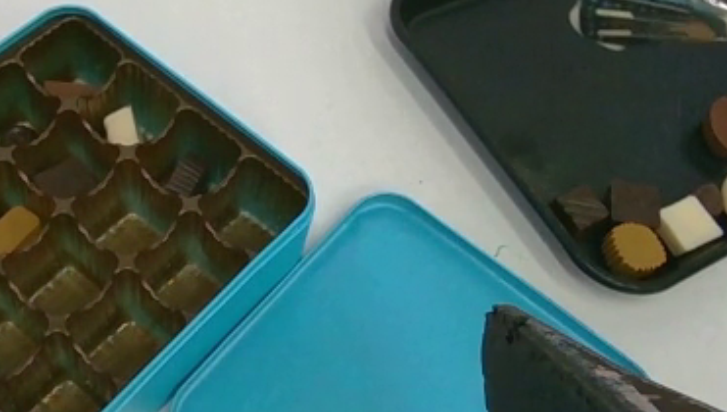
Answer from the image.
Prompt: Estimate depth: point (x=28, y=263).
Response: 39.5 centimeters from the camera.

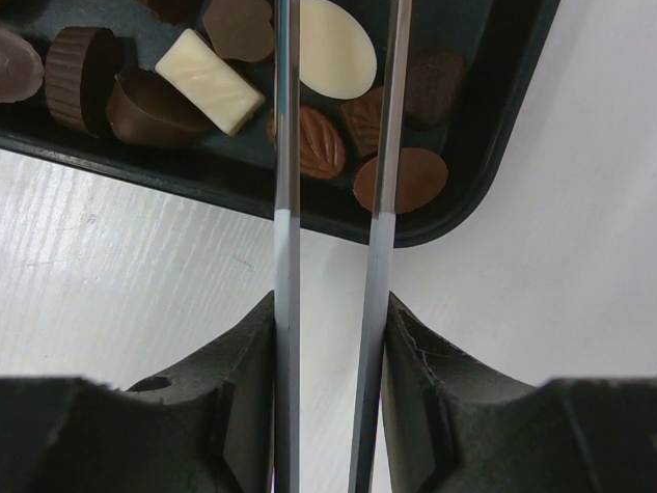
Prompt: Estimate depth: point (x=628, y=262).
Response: 20.5 centimeters from the camera.

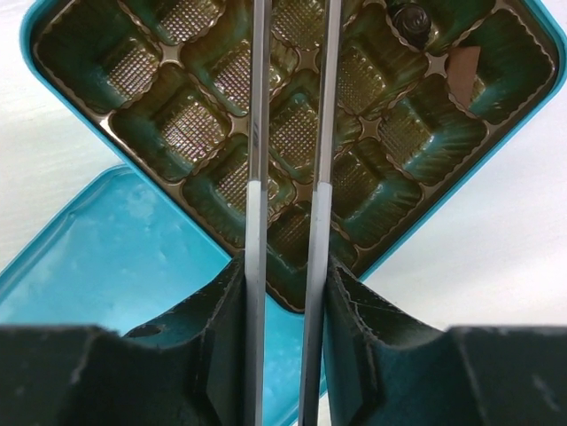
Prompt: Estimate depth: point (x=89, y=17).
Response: 17.2 centimeters from the camera.

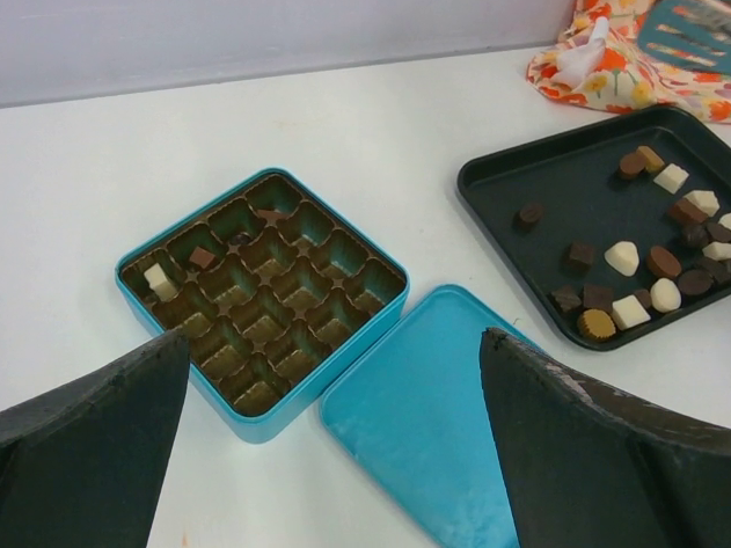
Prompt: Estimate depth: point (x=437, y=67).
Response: 67.4 centimeters from the camera.

